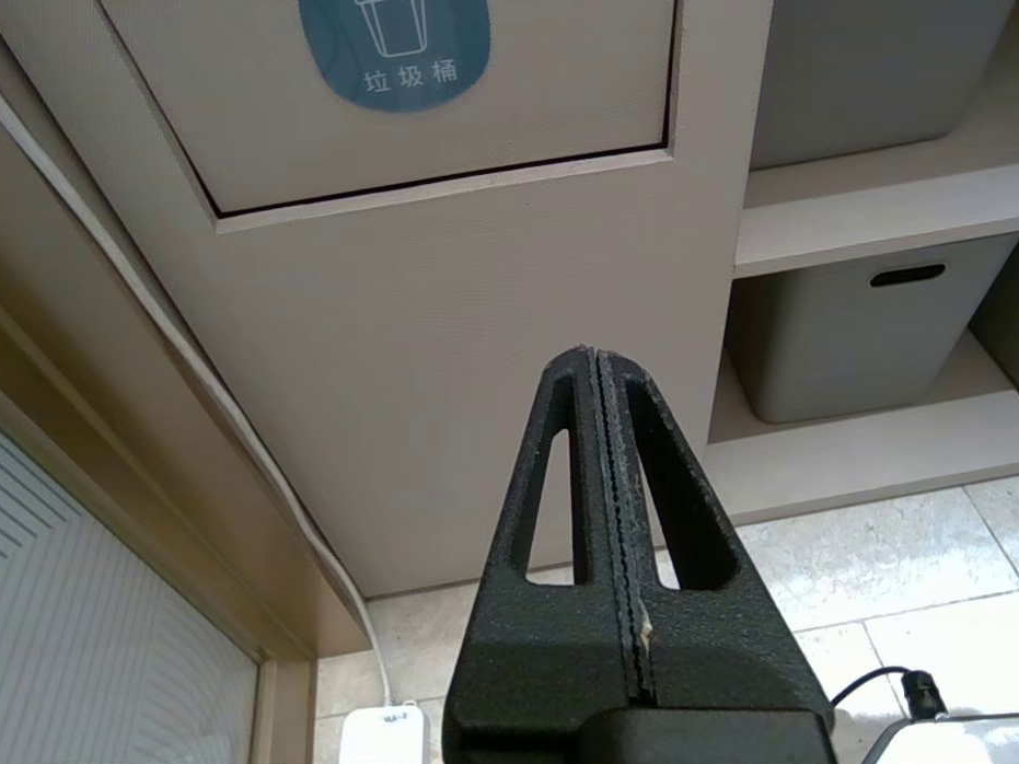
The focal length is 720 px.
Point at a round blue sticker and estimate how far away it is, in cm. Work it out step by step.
Position in the image: (397, 50)
Opposite edges: (313, 56), (488, 56)
Apparent span = 488 − 313 = 175 px
True span ≈ 10.1 cm
Distance from the camera = focal length × true span ÷ apparent span = 720 × 10.1 ÷ 175 = 41.6 cm
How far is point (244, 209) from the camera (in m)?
0.488
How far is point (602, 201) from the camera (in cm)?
49.5
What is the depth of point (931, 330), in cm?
81.5
